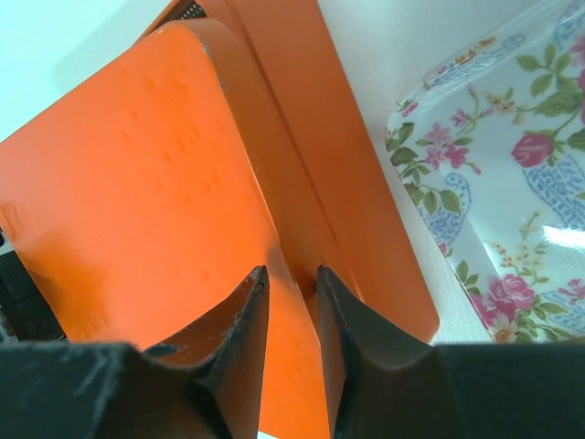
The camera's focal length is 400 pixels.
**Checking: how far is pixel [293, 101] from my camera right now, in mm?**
153 mm.

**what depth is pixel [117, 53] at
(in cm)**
28.9 cm.

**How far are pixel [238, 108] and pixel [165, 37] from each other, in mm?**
33 mm.

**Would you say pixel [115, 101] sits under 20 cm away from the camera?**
Yes.

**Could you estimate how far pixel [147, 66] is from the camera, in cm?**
13.8 cm.

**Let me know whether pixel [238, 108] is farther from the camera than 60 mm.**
Yes.

